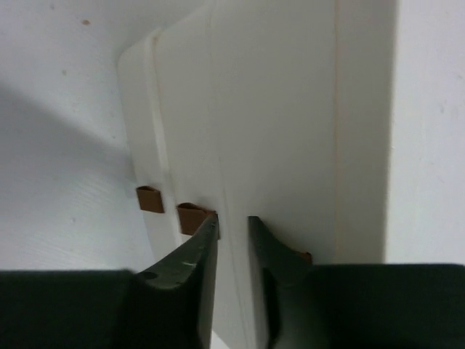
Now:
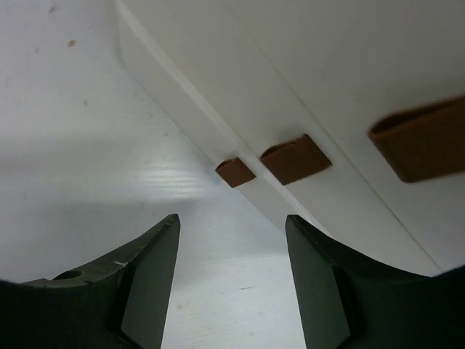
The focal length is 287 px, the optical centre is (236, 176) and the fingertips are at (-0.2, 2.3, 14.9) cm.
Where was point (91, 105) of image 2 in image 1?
[68, 76]
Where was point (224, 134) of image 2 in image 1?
[159, 168]
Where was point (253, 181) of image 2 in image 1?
[160, 215]
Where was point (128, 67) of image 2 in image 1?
[119, 70]
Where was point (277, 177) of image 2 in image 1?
[180, 225]
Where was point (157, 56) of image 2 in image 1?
[148, 87]
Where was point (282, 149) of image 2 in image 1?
[196, 211]
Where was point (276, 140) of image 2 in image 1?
[195, 201]
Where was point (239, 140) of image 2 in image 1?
[167, 180]
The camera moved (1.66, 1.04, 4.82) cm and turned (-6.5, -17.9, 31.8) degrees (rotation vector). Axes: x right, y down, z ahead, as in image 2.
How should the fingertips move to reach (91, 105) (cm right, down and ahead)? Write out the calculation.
Same point in image 1: (68, 76)
Lens distortion: small
Without the rotation = (68, 76) rotated by (6.5, 17.9, -31.8) degrees = (135, 127)
Parallax in x = 135 - 91 = 44 px
Pixels from centre = 135 - 236 = -101 px
Depth = (focal length * move right - pixels from centre * move ahead) / parallax = (287 * 1.66 - (-101) * 4.82) / 44 = (476.42 - (-486.82)) / 44 = 963.24 / 44 = 21.9 cm
Right of the camera ≈ -11.2 cm
Down from the camera ≈ -5.5 cm
Offset = (right, down, depth) - fingertips = (-11.2, -5.5, 21.9) - (-0.2, 2.3, 14.9) = (-11.0, -7.8, 7.0) cm
Would the fingertips close on that exact spot? no
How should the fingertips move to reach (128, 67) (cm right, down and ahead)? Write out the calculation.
Same point in image 1: (119, 70)
Lens distortion: small
Without the rotation = (119, 70) rotated by (6.5, 17.9, -31.8) degrees = (165, 96)
Parallax in x = 165 - 128 = 37 px
Pixels from centre = 165 - 236 = -71 px
Depth = (focal length * move right - pixels from centre * move ahead) / parallax = (287 * 1.66 - (-71) * 4.82) / 37 = (476.42 - (-342.22)) / 37 = 818.64 / 37 = 22.1 cm
Right of the camera = (x - centre x) * depth / focal length = (128 - 236) * 22.1 / 287 = -8.3 cm
Down from the camera = (y - centre y) * depth / focal length = (67 - 176) * 22.1 / 287 = -8.4 cm
Offset = (right, down, depth) - fingertips = (-8.3, -8.4, 22.1) - (-0.2, 2.3, 14.9) = (-8.1, -10.7, 7.2) cm
Would the fingertips close on that exact spot? no
